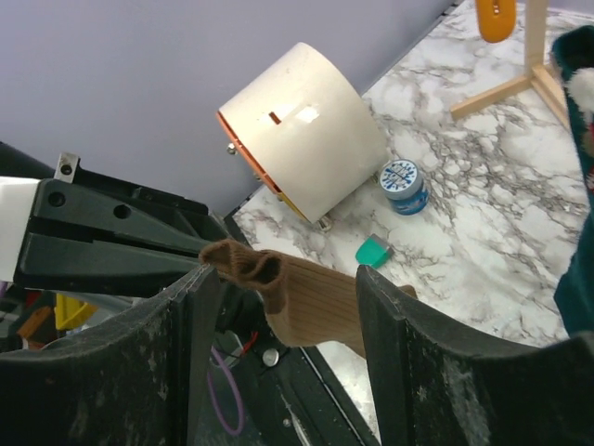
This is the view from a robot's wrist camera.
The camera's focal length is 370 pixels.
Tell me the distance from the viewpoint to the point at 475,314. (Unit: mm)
486mm
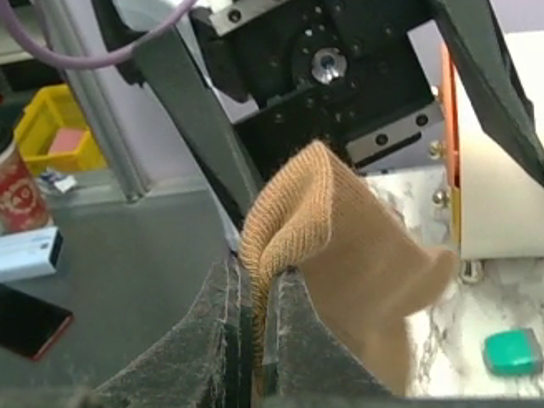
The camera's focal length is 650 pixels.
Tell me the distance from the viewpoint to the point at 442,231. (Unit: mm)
823mm
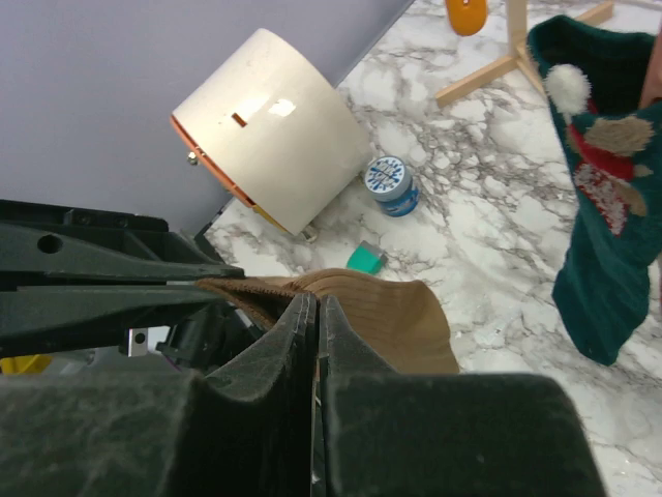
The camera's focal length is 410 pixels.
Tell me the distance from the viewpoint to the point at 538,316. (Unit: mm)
483mm
